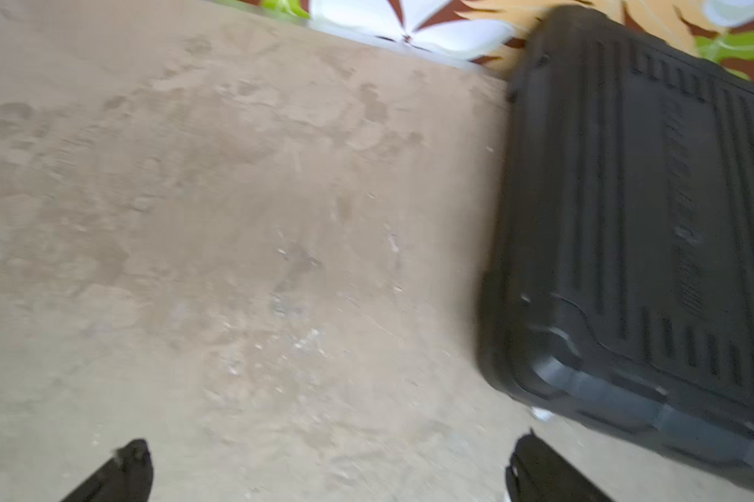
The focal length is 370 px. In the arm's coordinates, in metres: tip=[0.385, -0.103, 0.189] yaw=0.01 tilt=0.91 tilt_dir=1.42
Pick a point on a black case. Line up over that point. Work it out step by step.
Black case: at (646, 240)
Spot straight below the gripper: (288, 442)
Error right in the image ≈ 0.252 m
Error up in the image ≈ 0.125 m
Image right, in the arm's axes = (cos(yaw), sin(yaw)) = (cos(0.01), sin(0.01)) = (1.000, 0.010)
Image up, in the arm's axes = (-sin(yaw), cos(yaw)) = (-0.010, 1.000)
Move = error right × image right + error up × image up = 0.252 × (1.000, 0.010) + 0.125 × (-0.010, 1.000) = (0.251, 0.128) m
New position = tip + move = (0.385, -0.103) + (0.251, 0.128) = (0.636, 0.025) m
Length of the move = √(0.251² + 0.128²) = 0.282 m
Lined up before moving (within 0.02 m)? 0.282 ≥ 0.02, so no
